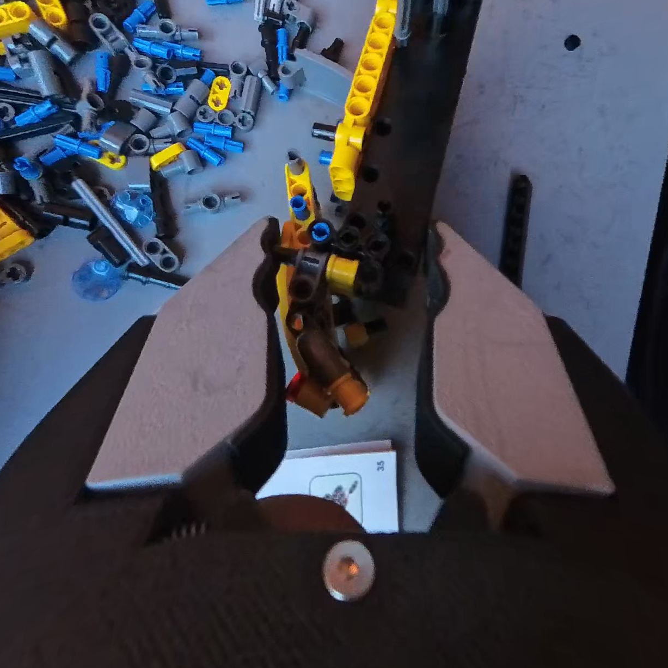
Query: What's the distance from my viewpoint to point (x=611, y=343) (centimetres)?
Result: The distance from the camera to point (x=611, y=343) is 22.3 cm.
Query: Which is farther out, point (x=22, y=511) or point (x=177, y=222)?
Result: Of the pair point (x=22, y=511) and point (x=177, y=222), the one farther out is point (x=177, y=222).
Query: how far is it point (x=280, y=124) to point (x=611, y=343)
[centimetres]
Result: A straight line from point (x=280, y=124) to point (x=611, y=343) would be 19.7 cm long.
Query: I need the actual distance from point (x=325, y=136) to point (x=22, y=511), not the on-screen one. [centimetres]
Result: Going straight from point (x=325, y=136) to point (x=22, y=511) covers 16.2 cm.
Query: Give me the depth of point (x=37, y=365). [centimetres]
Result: The range from the camera to point (x=37, y=365) is 17.0 cm.
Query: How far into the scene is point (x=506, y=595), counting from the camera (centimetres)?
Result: The distance from the camera to point (x=506, y=595) comes out to 5.3 cm.
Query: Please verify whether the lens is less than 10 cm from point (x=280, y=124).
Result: no
